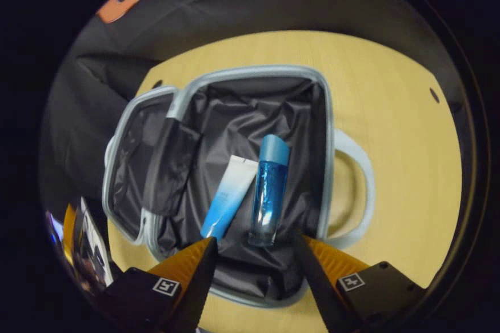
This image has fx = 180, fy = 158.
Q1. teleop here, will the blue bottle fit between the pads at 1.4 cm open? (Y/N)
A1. N.

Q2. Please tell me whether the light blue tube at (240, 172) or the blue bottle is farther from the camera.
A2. The light blue tube.

